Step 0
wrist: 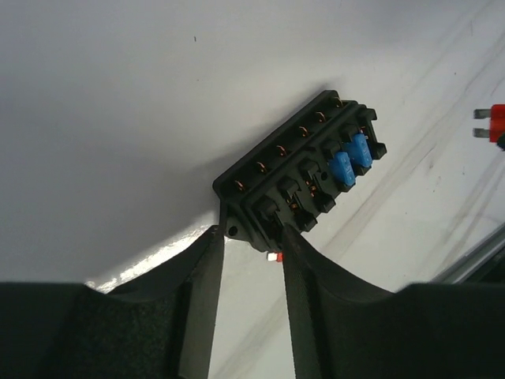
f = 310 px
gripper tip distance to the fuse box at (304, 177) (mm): 42
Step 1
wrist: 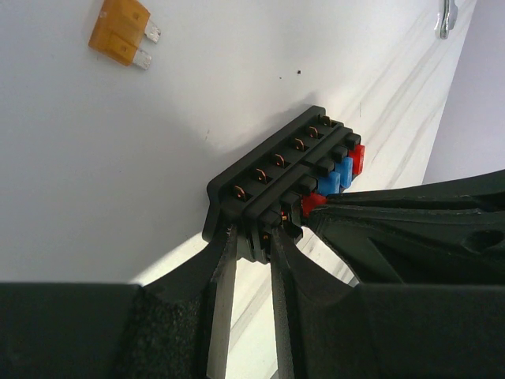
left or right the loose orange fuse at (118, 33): left
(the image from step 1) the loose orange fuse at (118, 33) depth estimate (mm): 90
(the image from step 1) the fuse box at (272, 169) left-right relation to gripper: right
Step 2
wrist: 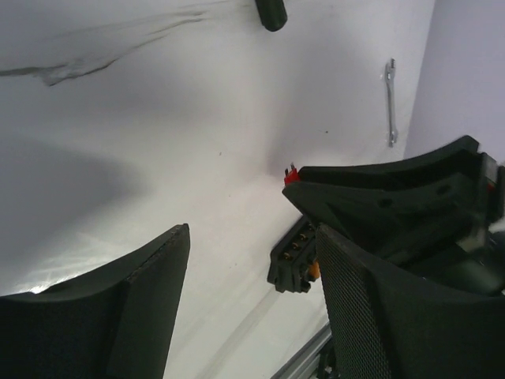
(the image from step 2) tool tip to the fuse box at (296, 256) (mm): 148
